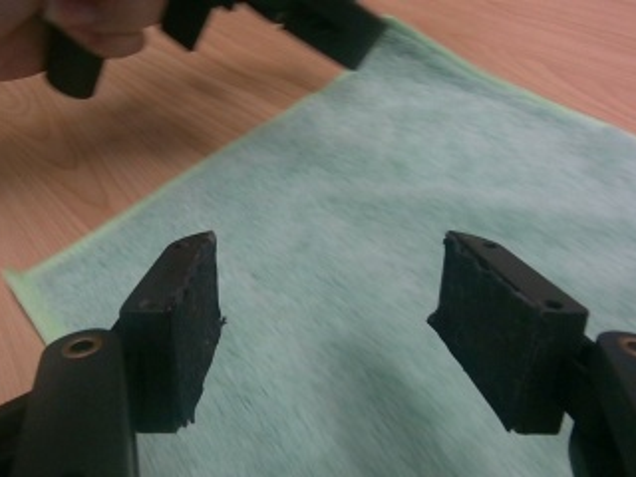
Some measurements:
* **the spot at pixel (158, 128) distance to camera:** 24.0cm
* **the spot at pixel (193, 334) distance to camera:** 7.8cm
* **the spot at pixel (14, 388) distance to camera:** 14.7cm
* **the spot at pixel (394, 130) distance to camera:** 22.5cm
